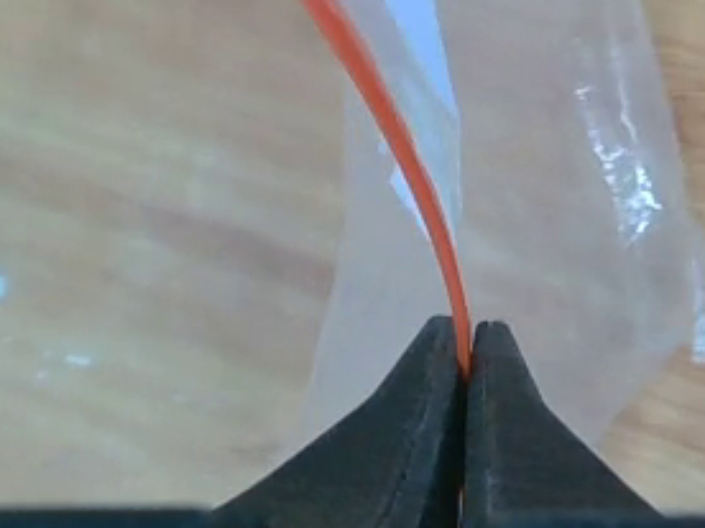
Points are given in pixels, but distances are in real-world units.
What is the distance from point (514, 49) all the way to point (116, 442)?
0.658 feet

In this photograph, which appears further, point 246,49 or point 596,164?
point 246,49

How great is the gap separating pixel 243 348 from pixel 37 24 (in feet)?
0.487

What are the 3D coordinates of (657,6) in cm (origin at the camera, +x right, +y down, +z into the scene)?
(11.8, -10.0, 36.9)

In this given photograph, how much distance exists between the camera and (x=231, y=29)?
384 millimetres

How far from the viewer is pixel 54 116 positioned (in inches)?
15.15

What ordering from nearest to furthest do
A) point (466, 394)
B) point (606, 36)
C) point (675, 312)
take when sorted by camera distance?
point (466, 394) < point (675, 312) < point (606, 36)

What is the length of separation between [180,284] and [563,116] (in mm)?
152

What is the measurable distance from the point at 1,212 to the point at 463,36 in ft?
0.591

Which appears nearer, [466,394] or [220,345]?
[466,394]

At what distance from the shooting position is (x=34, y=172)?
381 millimetres

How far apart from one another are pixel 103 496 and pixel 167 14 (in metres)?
0.177

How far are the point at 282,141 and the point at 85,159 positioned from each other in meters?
0.071

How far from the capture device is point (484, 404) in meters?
0.107

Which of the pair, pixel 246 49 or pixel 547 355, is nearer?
pixel 547 355

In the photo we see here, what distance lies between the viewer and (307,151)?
372mm

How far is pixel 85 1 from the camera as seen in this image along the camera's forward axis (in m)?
0.393

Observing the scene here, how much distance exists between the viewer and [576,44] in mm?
369

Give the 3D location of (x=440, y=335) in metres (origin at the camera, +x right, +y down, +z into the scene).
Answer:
(0.012, 0.010, 0.136)

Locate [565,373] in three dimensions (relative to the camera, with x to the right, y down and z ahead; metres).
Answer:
(0.075, 0.039, 0.346)

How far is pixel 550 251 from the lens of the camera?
355 millimetres

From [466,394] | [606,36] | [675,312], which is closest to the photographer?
[466,394]

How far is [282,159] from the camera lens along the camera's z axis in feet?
1.222
